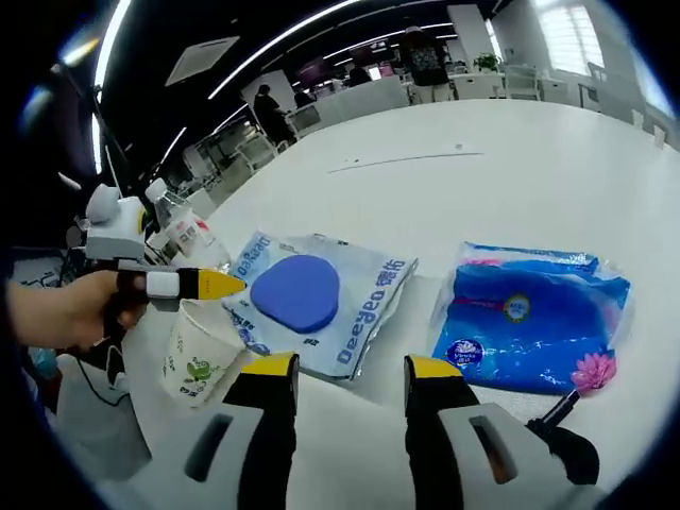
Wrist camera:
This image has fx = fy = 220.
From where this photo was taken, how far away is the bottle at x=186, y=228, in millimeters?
Approx. 237 mm.
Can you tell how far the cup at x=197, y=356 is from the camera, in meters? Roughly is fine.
Approx. 0.14 m.
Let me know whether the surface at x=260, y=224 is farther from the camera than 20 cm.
Yes.
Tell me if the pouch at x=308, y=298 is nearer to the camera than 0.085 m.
No.
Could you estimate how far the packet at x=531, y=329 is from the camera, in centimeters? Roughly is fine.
Approx. 10 cm.
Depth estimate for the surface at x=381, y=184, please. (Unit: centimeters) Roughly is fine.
Approx. 31 cm.
